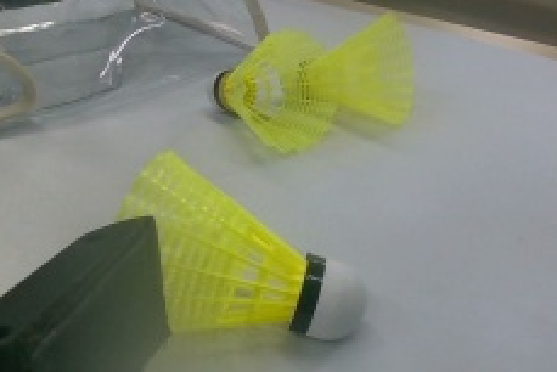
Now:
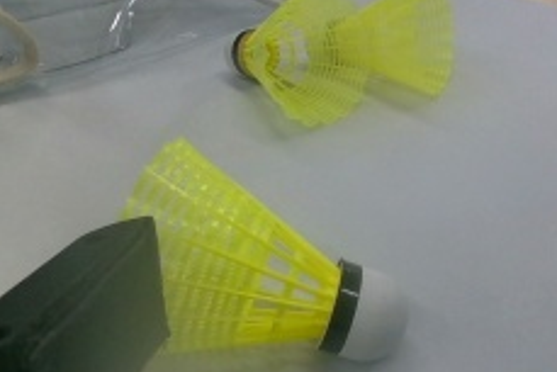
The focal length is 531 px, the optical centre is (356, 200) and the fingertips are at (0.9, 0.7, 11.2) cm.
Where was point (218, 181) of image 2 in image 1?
[202, 185]
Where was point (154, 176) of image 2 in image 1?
[148, 178]
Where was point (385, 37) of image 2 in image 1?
[351, 75]
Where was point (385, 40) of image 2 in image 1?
[351, 77]
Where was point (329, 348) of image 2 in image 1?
[298, 328]
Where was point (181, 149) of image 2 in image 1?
[170, 158]
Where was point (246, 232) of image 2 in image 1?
[226, 225]
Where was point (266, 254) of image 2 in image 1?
[243, 244]
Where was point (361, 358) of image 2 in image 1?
[326, 337]
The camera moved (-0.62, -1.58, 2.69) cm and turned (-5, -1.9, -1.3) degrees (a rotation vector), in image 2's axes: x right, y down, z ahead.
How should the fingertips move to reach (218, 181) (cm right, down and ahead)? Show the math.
Match in image 1: (202, 185)
Lens distortion: small
With the camera's turn undone = (202, 185) rotated by (5, 1.9, 1.3) degrees = (221, 135)
Disparity in y = 135 - 181 = -46 px
Pixels from centre = 135 - 200 = -65 px
Depth = (focal length · move down - pixels from centre · move ahead) / disparity = (531 · (-1.58) - (-65) · 2.69) / (-46) = (-838.98 - (-174.85)) / (-46) = -664.13 / (-46) = 14.4 cm
Right of the camera = (x - centre x) · depth / focal length = (218 - 356) · 14.4 / 531 = -3.7 cm
Down from the camera = (y - centre y) · depth / focal length = (181 - 200) · 14.4 / 531 = -0.5 cm
Offset = (right, down, depth) - fingertips = (-3.7, -0.5, 14.4) - (0.9, 0.7, 11.2) = (-4.6, -1.2, 3.2) cm
Between the fingers? no
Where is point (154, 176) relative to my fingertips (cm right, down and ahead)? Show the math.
Match in image 1: (148, 178)
Lens distortion: small
With the camera's turn undone = (148, 178) rotated by (5, 1.9, 1.3) degrees = (168, 127)
Disparity in y = 127 - 176 = -49 px
Pixels from centre = 127 - 200 = -73 px
Depth = (focal length · move down - pixels from centre · move ahead) / disparity = (531 · (-1.58) - (-73) · 2.69) / (-49) = (-838.98 - (-196.37)) / (-49) = -642.61 / (-49) = 13.1 cm
Right of the camera = (x - centre x) · depth / focal length = (154 - 356) · 13.1 / 531 = -5.0 cm
Down from the camera = (y - centre y) · depth / focal length = (176 - 200) · 13.1 / 531 = -0.6 cm
Offset = (right, down, depth) - fingertips = (-5.0, -0.6, 13.1) - (0.9, 0.7, 11.2) = (-5.9, -1.3, 1.9) cm
Between the fingers? no
